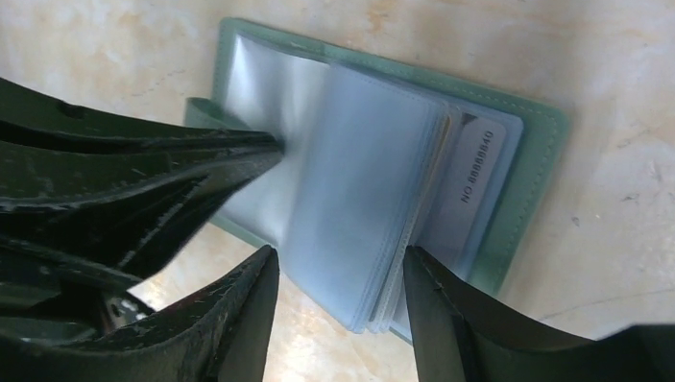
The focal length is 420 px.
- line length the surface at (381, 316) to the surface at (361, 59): 10.4 centimetres
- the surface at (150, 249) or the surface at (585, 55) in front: the surface at (585, 55)
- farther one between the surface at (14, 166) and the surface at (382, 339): the surface at (382, 339)
